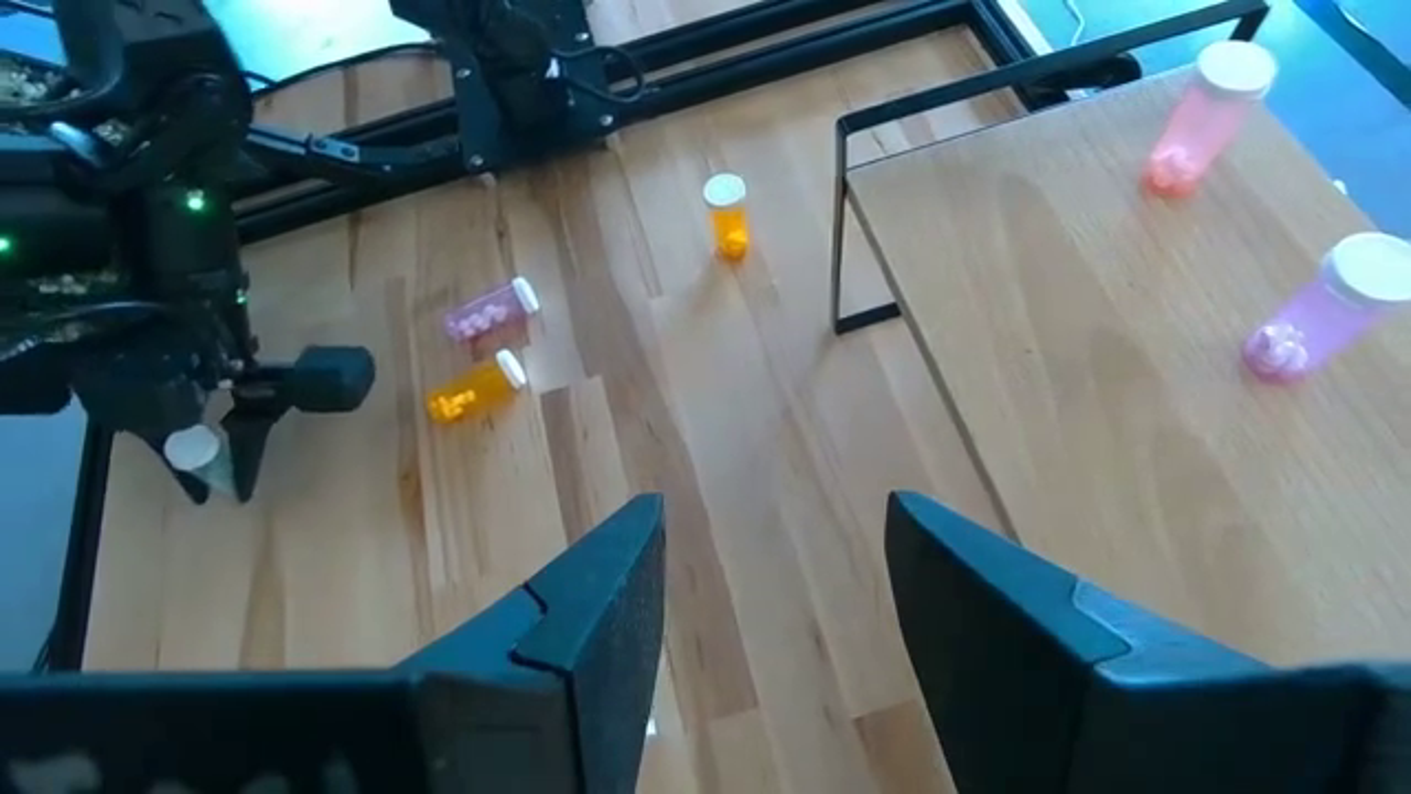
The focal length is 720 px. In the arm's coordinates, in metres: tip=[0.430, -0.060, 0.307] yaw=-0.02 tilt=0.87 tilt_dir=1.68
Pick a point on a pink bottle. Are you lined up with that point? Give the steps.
Pink bottle: pixel (1237, 67)
Going straight down, the gripper lands at: (824, 711)
Error right in the image ≈ 0.172 m
Error up in the image ≈ 0.205 m
Image right, in the arm's axes = (cos(yaw), sin(yaw)) = (cos(-0.02), sin(-0.02)) = (1.000, -0.020)
Image up, in the arm's axes = (-sin(yaw), cos(yaw)) = (0.020, 1.000)
Move = error right × image right + error up × image up = 0.172 × (1.000, -0.020) + 0.205 × (0.020, 1.000) = (0.176, 0.202) m
Target = tip + move = (0.430, -0.060) + (0.176, 0.202) = (0.606, 0.142) m
Distance to move = √(0.176² + 0.202²) = 0.268 m
Lined up (within 0.02 m)? 0.268 ≥ 0.02, so no
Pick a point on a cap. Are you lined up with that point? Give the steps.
Cap: pixel (1363, 267)
Going straight down, the gripper lands at: (824, 711)
Error right in the image ≈ 0.182 m
Error up in the image ≈ 0.111 m
Image right, in the arm's axes = (cos(yaw), sin(yaw)) = (cos(-0.02), sin(-0.02)) = (1.000, -0.020)
Image up, in the arm's axes = (-sin(yaw), cos(yaw)) = (0.020, 1.000)
Move = error right × image right + error up × image up = 0.182 × (1.000, -0.020) + 0.111 × (0.020, 1.000) = (0.184, 0.107) m
Target = tip + move = (0.430, -0.060) + (0.184, 0.107) = (0.614, 0.047) m
Distance to move = √(0.184² + 0.107²) = 0.213 m
Lined up (within 0.02 m)? 0.213 ≥ 0.02, so no
